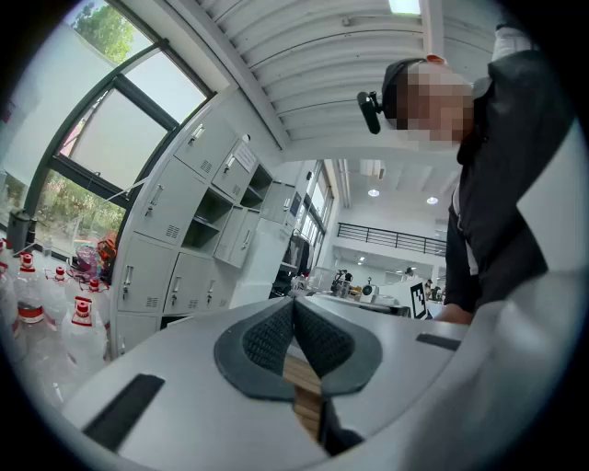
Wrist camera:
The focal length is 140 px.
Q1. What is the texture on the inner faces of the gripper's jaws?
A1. A bumpy, grid-like texture

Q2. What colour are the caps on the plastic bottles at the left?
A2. The bottle caps are red.

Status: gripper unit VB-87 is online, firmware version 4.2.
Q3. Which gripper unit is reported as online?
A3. The gripper unit reported as online is VB-87.

Q4. What distance is the spot at pixel (x=382, y=246) from the camera at? Report lengths in metres. Return JSON.
A4. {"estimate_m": 5.11}

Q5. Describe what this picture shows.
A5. A fisheye view over a gripper with dark jaws shows a bright indoor room with lockers, large windows, clear plastic bottles, and a person in dark clothing leaning in from the right.

